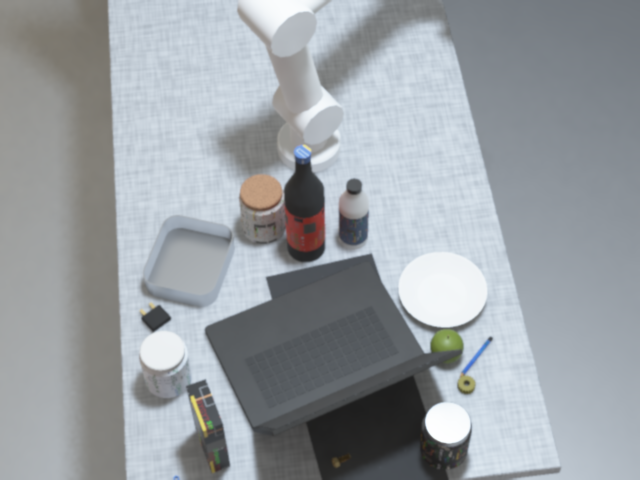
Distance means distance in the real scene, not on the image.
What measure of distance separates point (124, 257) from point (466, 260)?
669mm

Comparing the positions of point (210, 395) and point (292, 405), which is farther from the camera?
point (292, 405)

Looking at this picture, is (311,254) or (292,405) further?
(311,254)

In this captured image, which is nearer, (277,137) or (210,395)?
(210,395)

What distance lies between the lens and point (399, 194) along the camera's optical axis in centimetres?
249.1

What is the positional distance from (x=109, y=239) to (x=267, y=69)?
2.969 ft

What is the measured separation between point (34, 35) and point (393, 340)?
201.1 centimetres

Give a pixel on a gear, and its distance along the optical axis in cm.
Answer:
(466, 388), 222.4 cm

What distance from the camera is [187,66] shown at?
8.844ft

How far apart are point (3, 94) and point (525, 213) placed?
1.584m

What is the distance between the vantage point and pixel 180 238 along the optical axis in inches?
95.79

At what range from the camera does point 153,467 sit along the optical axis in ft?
7.089

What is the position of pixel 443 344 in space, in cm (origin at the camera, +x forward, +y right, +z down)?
(223.0, 22.5, 19.0)

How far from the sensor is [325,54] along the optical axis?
106.71 inches

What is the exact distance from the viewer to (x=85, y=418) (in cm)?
306.4

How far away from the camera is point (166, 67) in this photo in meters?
2.695

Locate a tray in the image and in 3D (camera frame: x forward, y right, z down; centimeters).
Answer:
[189, 260], at (240.3, -25.6, 4.0)

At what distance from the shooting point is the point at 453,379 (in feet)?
7.386

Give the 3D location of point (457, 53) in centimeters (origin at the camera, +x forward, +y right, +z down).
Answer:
(374.2, 42.0, -56.9)
